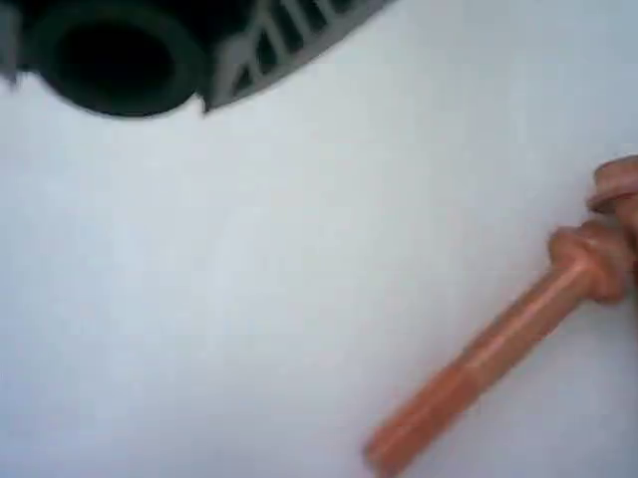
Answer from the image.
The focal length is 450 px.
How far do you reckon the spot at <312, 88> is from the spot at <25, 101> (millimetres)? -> approximately 138 millimetres
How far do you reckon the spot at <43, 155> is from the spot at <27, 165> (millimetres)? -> approximately 10 millimetres
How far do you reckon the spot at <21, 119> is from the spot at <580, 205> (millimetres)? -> approximately 273 millimetres
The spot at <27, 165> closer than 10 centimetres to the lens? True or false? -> false
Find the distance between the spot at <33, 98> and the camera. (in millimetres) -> approximately 217 millimetres
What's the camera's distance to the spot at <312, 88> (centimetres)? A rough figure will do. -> approximately 21 centimetres
